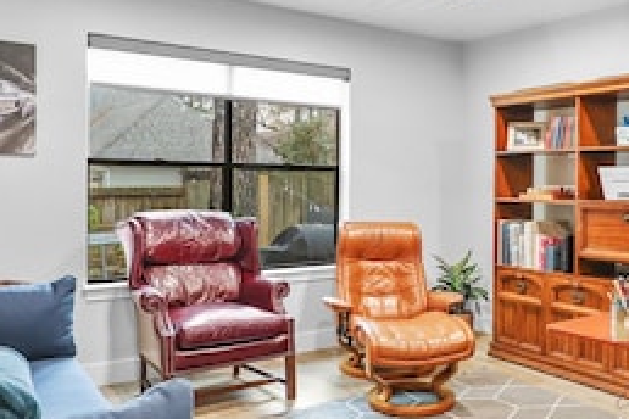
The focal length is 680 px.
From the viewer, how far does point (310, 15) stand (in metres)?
5.02

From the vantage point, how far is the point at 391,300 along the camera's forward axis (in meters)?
4.18

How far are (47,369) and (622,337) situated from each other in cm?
225

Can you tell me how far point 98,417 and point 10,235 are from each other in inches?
125

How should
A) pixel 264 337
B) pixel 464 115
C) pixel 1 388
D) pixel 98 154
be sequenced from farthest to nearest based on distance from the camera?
pixel 464 115, pixel 98 154, pixel 264 337, pixel 1 388

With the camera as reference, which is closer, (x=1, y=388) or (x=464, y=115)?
(x=1, y=388)

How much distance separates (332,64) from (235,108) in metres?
0.82

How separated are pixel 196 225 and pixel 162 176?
1.95 feet

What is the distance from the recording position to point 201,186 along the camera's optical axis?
485 cm

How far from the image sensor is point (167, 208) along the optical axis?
4.76 m

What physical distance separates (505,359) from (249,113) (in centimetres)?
254

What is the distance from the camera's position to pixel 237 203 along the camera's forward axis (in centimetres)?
500

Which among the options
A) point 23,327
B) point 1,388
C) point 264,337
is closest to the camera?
point 1,388

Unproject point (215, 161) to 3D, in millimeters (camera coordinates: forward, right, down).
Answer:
(4865, -643, -340)

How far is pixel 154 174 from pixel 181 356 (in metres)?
1.48

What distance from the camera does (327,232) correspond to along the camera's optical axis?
5.32m

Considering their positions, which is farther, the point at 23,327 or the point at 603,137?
the point at 603,137

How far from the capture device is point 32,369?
118 inches

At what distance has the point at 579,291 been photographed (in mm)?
4215

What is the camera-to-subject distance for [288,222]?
5.23m

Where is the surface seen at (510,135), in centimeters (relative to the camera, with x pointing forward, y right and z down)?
(485, 148, -56)

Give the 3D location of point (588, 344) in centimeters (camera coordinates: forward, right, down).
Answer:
(413, 177, 87)

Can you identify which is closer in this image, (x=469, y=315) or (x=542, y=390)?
(x=542, y=390)
